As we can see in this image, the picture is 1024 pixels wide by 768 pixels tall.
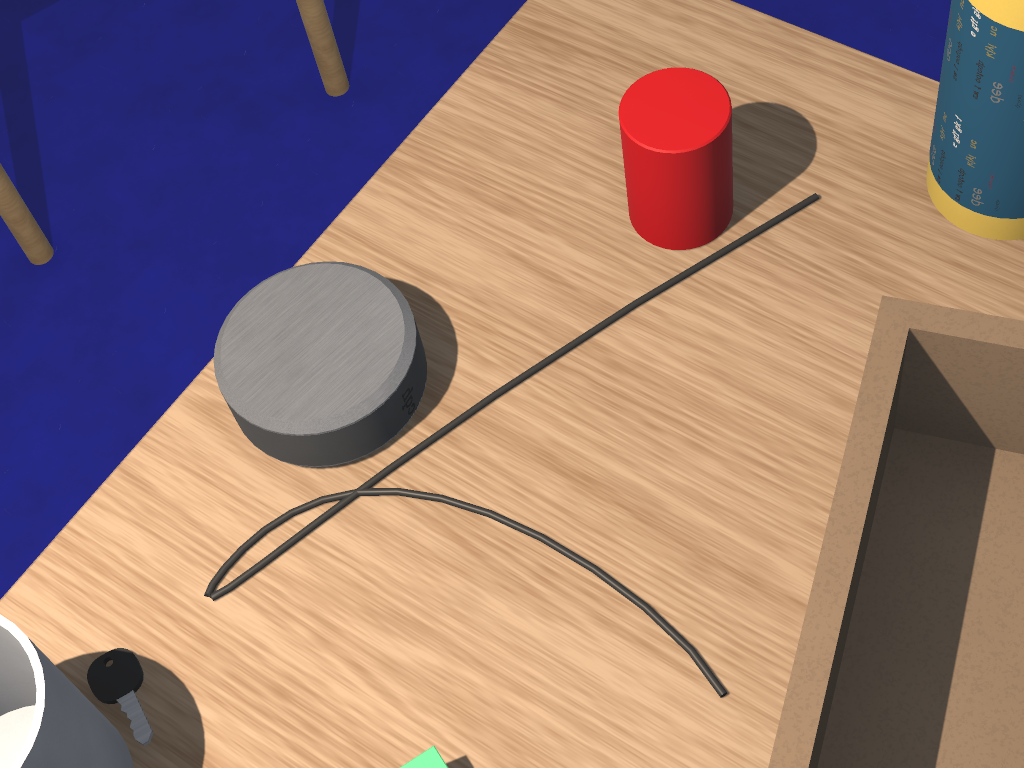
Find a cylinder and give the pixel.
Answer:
(678,157)

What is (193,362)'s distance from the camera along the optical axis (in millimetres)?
1653

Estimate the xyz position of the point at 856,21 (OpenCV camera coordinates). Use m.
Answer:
(0.383, -0.403, 1.785)

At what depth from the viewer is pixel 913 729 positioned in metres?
0.573

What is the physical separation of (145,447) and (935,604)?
0.329 metres

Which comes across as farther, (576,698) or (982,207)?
(982,207)

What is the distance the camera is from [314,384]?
64.5 cm

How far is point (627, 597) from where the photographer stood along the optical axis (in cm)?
61.5

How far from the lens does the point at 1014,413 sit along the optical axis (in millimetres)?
603

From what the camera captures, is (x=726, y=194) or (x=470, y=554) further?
(x=726, y=194)

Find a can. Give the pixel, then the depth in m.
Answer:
(321, 363), 0.650 m

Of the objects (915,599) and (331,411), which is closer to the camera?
(915,599)

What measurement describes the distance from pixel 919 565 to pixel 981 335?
9.3 cm

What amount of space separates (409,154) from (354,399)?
159 mm

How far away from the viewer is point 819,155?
0.718 meters

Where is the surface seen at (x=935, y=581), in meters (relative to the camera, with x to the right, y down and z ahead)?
(0.159, 0.074, 0.602)

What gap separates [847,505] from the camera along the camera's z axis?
1.783ft

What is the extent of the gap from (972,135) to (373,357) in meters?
0.255

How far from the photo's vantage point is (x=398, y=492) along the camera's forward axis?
65.1cm
